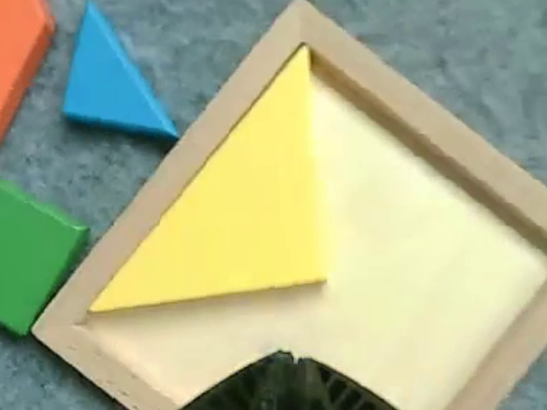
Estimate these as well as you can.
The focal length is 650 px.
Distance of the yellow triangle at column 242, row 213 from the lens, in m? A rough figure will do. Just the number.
0.18
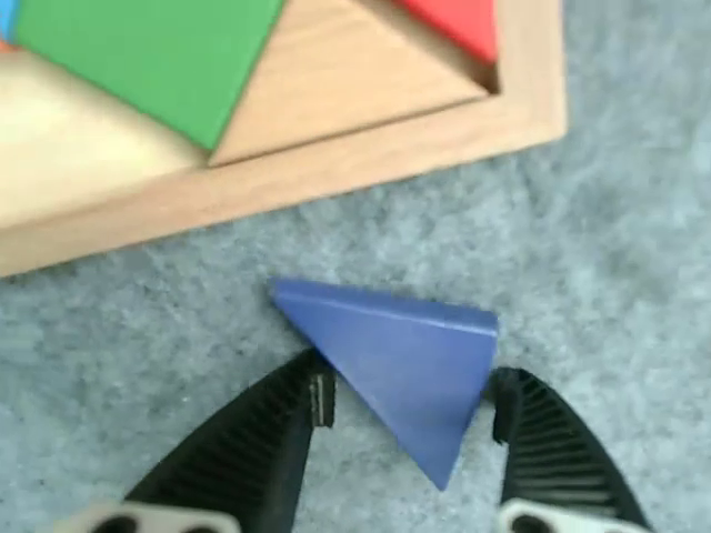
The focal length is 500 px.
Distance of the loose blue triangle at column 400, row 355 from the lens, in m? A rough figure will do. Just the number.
0.10
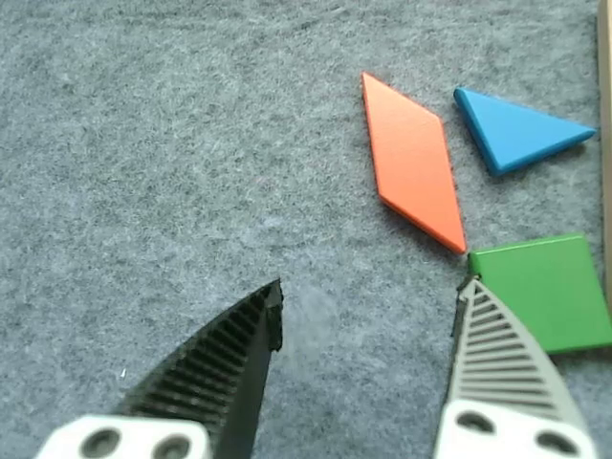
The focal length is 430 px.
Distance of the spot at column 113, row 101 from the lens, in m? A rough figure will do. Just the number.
0.19
